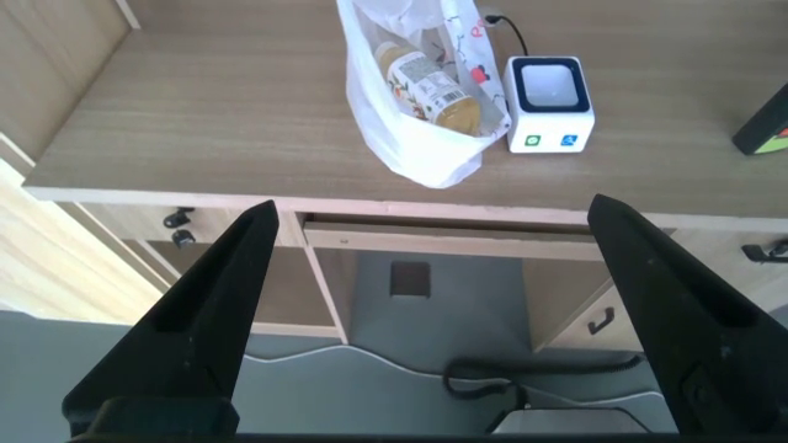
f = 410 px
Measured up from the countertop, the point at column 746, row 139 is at 1.6 cm.
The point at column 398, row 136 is 8.6 cm above the countertop.
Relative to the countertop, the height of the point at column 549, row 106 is 5.8 cm.
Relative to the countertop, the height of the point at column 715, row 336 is 30.6 cm.
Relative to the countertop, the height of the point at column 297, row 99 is 0.0 cm.
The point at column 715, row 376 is 30.2 cm above the countertop.
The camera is 38.3 cm above the countertop.
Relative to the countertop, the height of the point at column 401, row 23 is 3.4 cm.
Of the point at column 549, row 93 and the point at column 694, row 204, the point at column 549, row 93 is higher.
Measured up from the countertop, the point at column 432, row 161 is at 6.6 cm.
